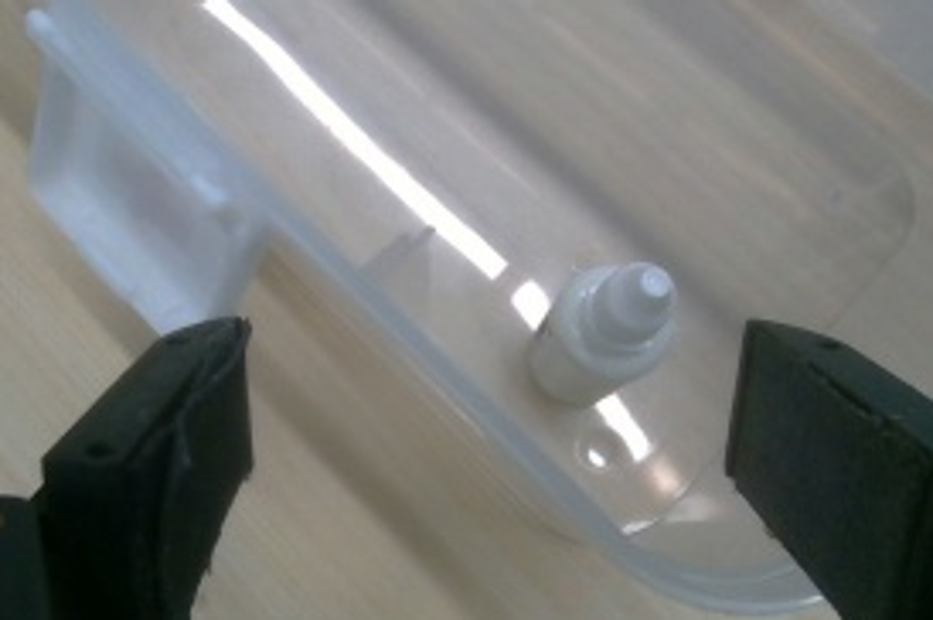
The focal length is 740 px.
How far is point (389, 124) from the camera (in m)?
0.254
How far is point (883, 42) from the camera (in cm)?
26.0
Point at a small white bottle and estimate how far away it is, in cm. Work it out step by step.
Pixel: (604, 335)
Endpoints: (557, 303), (656, 363)
Apparent span = sqrt((656 - 557)^2 + (363 - 303)^2) = 116 px
Physical span: about 2.8 cm
Depth = focal length * physical span / apparent span = 740 * 2.8 / 116 = 17.9 cm
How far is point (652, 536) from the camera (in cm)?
22.3
